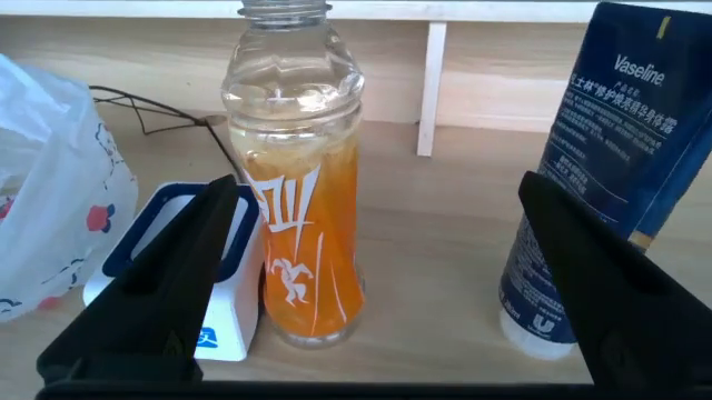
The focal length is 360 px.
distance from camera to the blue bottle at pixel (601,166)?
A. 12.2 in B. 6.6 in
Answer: B. 6.6 in
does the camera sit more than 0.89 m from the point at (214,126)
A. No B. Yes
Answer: A. No
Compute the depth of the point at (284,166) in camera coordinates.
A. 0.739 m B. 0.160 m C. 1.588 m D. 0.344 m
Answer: B. 0.160 m
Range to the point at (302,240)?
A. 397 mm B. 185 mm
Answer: B. 185 mm
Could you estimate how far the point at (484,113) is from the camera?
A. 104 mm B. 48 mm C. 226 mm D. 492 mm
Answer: D. 492 mm
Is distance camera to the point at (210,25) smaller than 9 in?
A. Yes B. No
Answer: B. No
